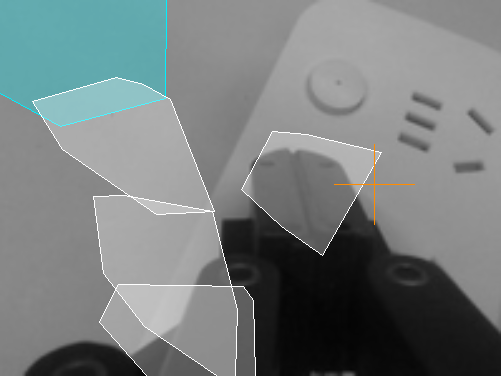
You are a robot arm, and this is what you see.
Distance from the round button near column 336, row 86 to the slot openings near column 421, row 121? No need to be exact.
Approx. 2cm.
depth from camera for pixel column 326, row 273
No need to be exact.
Approx. 8cm.
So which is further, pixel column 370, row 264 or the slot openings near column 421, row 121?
The slot openings near column 421, row 121.
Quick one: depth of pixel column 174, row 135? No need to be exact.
Approx. 15cm.
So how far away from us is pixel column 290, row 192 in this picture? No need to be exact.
Approx. 8cm.
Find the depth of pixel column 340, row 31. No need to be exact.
Approx. 13cm.
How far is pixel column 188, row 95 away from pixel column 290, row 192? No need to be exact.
Approx. 8cm.
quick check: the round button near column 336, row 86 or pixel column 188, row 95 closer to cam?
The round button near column 336, row 86.
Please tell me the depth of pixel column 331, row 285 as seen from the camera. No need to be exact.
Approx. 8cm.
